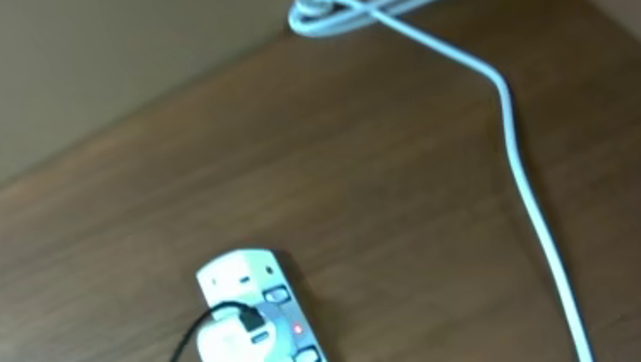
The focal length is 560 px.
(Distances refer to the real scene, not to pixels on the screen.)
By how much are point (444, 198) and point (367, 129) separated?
97 millimetres

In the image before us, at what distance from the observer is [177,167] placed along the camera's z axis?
537 mm

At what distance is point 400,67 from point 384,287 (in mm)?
223

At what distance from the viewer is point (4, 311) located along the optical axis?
0.479 metres

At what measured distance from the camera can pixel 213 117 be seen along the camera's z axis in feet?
1.838

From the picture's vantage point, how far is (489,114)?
0.528m

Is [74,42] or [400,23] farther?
[400,23]

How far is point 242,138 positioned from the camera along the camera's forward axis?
1.787ft

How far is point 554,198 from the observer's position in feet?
1.574

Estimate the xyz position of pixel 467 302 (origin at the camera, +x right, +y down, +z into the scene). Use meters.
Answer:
(0.111, 0.094, 0.446)

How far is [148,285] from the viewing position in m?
0.478

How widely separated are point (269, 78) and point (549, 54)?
259 mm

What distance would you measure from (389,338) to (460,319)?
5.5 cm

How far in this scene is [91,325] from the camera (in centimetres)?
46.4

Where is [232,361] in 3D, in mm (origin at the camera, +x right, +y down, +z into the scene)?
(-63, 128, 384)

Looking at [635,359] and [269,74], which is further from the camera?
[269,74]

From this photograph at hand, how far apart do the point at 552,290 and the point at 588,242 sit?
0.049m

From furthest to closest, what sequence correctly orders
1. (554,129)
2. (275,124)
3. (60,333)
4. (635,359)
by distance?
(275,124), (554,129), (60,333), (635,359)

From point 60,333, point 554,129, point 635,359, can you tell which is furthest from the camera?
point 554,129

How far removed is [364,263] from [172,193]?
0.194 meters

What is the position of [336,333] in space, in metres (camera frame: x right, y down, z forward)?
(0.012, 0.121, 0.442)

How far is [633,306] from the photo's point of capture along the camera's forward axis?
433mm

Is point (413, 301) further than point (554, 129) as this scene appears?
No
